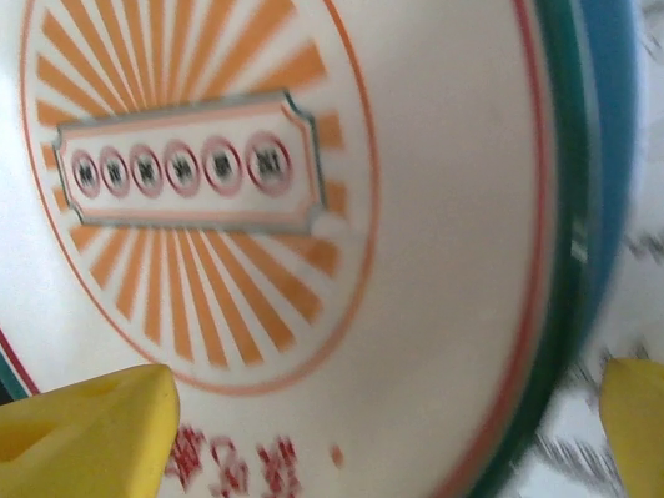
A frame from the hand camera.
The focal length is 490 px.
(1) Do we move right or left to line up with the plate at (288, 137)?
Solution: left
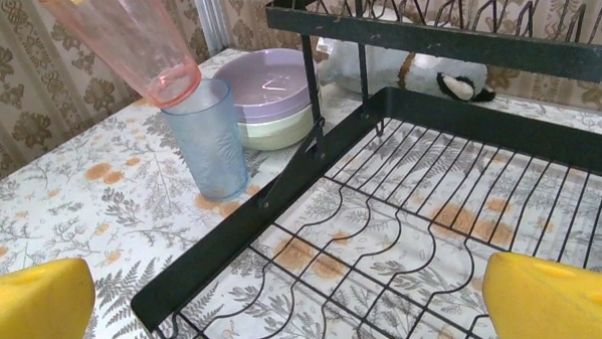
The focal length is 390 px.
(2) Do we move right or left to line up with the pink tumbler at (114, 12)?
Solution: left
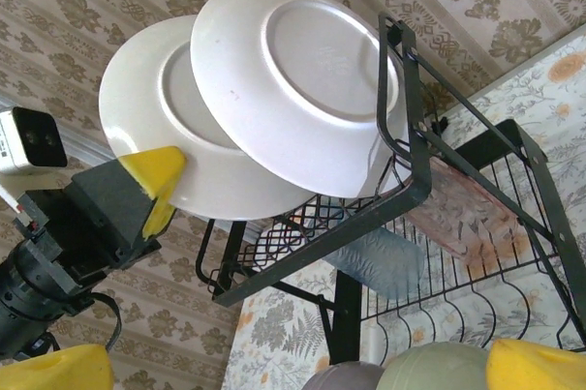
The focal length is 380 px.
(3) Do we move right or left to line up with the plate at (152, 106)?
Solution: left
